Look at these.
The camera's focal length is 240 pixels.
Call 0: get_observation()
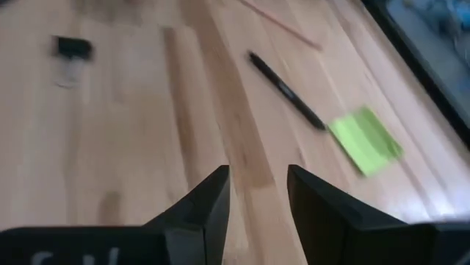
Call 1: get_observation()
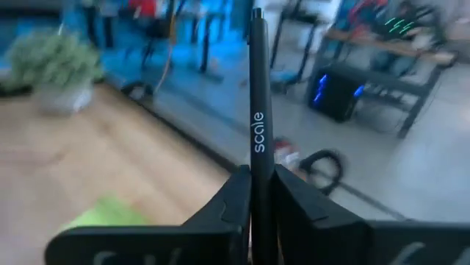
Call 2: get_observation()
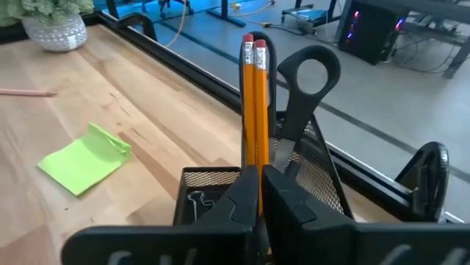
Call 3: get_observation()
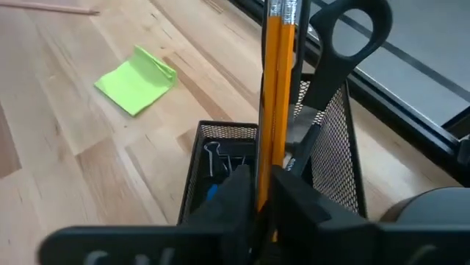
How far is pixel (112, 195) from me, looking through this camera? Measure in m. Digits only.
0.212

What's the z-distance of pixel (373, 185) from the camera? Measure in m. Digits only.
0.219

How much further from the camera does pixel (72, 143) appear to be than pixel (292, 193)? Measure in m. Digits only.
0.162

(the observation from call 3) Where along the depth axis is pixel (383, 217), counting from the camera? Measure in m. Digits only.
0.204

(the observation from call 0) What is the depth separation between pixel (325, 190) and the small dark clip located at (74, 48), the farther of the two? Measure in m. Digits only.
0.167

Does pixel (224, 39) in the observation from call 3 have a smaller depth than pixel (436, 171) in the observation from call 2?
Nope.

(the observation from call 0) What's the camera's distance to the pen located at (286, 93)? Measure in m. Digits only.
0.301

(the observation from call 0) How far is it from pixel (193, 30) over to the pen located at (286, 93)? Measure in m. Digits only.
0.148

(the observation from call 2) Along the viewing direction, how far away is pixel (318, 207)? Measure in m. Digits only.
0.065

